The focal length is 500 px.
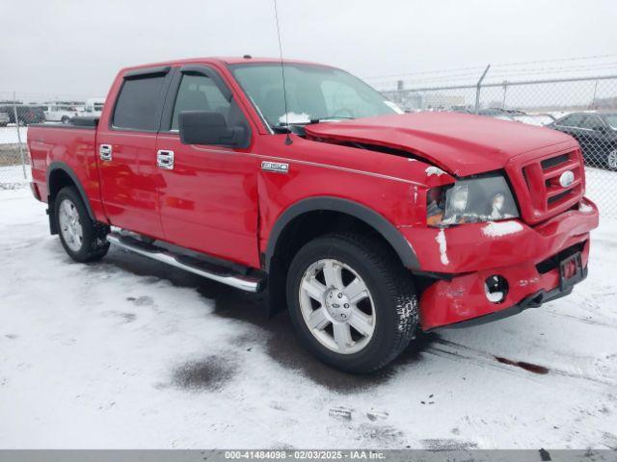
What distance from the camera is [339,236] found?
9.17 feet

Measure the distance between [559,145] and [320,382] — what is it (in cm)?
195

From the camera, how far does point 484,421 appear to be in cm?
252

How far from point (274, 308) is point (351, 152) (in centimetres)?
120

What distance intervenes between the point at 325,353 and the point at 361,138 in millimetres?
1282

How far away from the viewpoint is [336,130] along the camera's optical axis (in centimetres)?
291

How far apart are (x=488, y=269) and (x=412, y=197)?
21.6 inches

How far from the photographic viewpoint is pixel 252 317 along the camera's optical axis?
12.6 ft

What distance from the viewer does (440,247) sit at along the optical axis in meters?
2.38

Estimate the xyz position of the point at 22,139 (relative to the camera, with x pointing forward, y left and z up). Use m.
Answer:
(21.55, 12.30, 3.96)

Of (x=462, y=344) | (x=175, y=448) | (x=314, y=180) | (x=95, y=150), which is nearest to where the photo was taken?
(x=175, y=448)

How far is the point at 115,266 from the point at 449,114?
359 centimetres

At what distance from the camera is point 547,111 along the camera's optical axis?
855cm

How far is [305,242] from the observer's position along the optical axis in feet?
10.5

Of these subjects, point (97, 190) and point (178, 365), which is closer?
point (178, 365)

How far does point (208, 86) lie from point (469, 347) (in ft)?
8.39

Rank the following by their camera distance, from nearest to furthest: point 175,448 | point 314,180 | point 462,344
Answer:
point 175,448
point 314,180
point 462,344

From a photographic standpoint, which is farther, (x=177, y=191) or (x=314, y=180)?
(x=177, y=191)

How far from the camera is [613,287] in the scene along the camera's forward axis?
416 centimetres

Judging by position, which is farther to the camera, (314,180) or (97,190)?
(97,190)

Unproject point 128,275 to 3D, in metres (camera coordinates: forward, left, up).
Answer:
(4.83, 1.74, -0.43)

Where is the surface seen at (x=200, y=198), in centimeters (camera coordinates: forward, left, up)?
(352, 76, 23)

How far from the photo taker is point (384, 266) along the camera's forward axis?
103 inches
